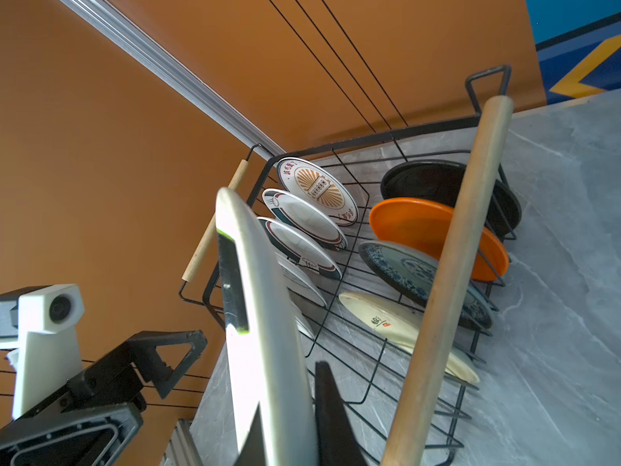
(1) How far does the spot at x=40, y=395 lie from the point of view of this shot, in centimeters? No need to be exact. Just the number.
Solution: 20
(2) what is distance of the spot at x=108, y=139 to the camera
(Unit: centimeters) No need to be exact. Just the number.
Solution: 56
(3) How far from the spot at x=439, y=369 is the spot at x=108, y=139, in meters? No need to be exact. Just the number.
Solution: 0.71
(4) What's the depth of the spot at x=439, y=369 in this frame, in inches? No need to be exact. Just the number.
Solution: 6
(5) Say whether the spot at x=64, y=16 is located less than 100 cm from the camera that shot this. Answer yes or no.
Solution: Yes
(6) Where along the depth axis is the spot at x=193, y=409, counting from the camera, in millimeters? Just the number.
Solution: 705
